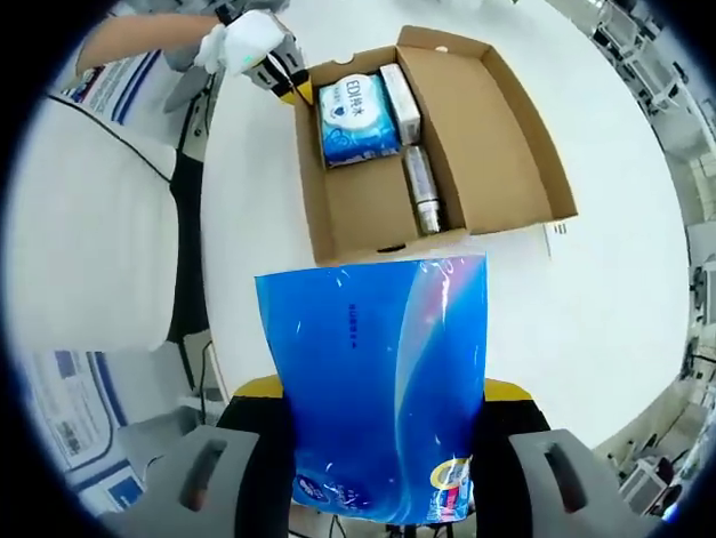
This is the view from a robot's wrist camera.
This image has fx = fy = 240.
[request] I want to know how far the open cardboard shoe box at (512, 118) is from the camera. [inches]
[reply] 9.2 inches
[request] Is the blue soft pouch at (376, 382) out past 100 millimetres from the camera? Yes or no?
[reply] no
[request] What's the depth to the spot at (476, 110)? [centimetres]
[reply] 22.5 centimetres
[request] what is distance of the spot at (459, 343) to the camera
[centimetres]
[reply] 7.1 centimetres
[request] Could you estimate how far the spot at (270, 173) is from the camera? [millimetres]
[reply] 352 millimetres
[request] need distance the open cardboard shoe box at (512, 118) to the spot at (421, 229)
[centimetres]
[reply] 21.5 centimetres
